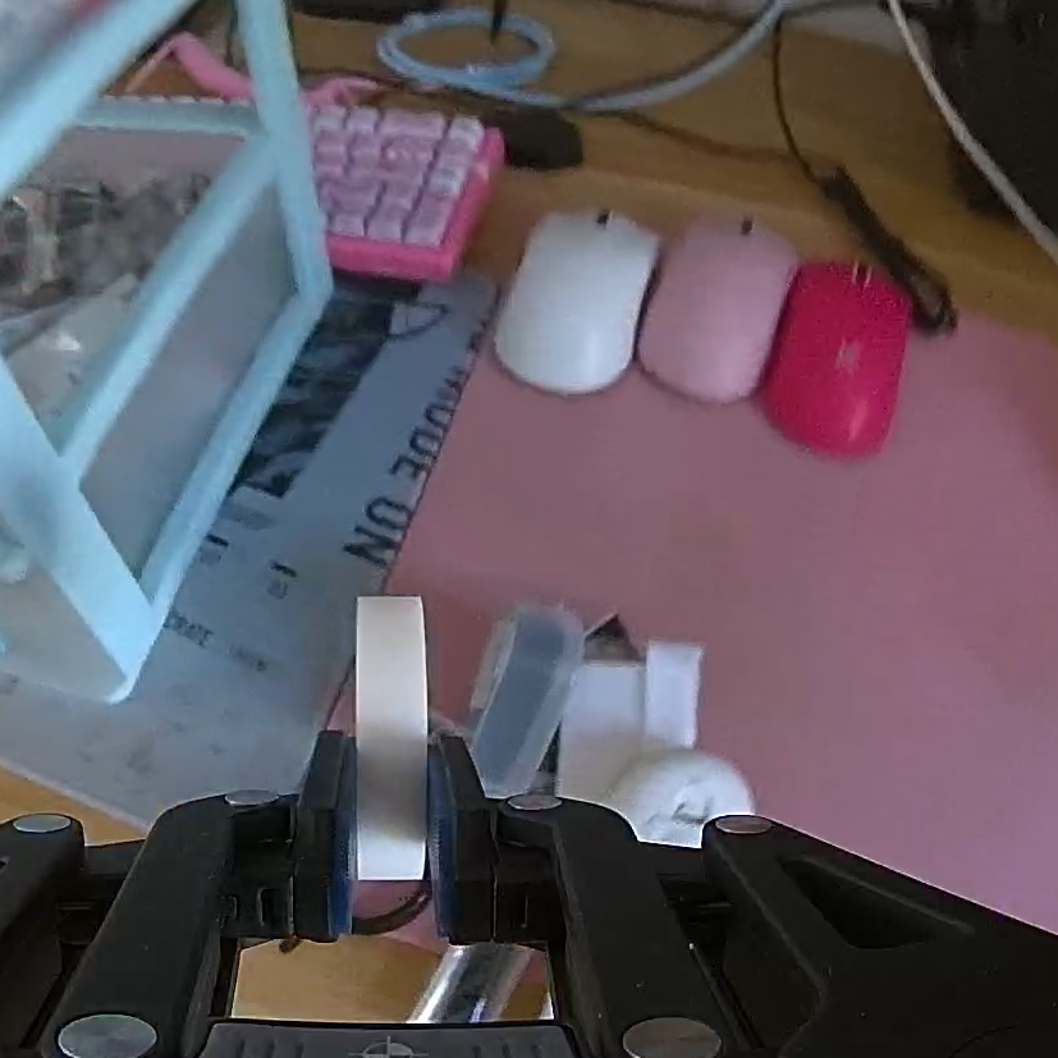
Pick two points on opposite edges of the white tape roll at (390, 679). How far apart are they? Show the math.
Physical span ~ 3.4 cm
Edges: (392, 596), (392, 879)
Apparent span = 879 - 596 = 283 px
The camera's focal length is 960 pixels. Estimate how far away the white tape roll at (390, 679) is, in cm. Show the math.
Depth = focal length * physical span / apparent span = 960 * 3.4 / 283 = 11.5 cm
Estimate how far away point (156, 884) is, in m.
0.08
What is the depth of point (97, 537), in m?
0.30
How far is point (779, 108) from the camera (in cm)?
50.3
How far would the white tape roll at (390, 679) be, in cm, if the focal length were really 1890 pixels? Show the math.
Depth = focal length * physical span / apparent span = 1890 * 3.4 / 283 = 22.7 cm
